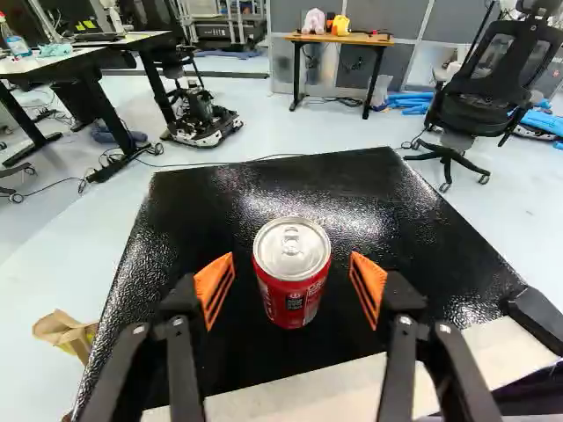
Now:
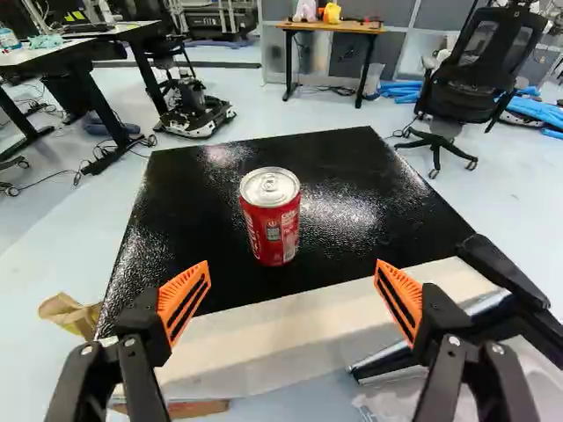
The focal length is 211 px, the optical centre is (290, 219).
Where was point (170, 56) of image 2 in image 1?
[179, 66]
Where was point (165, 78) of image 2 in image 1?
[174, 87]
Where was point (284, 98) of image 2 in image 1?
[291, 109]
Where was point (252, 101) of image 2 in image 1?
[259, 111]
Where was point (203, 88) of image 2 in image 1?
[211, 98]
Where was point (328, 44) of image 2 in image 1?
[336, 55]
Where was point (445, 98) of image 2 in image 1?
[457, 111]
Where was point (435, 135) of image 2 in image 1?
[445, 148]
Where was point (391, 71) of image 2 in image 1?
[399, 83]
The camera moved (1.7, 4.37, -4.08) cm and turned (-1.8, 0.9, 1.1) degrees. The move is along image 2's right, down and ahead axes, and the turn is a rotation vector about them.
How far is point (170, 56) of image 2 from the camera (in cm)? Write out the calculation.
Same point in image 1: (179, 66)
Lens distortion: small
Corrected for the turn = (179, 66) rotated by (1.8, -0.9, -1.1) degrees = (169, 57)
Parallax in x = 169 − 170 = -1 px, too small to triangulate
Depth by eye ≈ 226.2 cm
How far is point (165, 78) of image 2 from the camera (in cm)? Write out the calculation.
Same point in image 1: (174, 87)
Lens distortion: small
Corrected for the turn = (174, 87) rotated by (1.8, -0.9, -1.1) degrees = (165, 79)
Parallax in y = 79 − 78 = 1 px, too small to triangulate
Depth by eye ≈ 321.8 cm
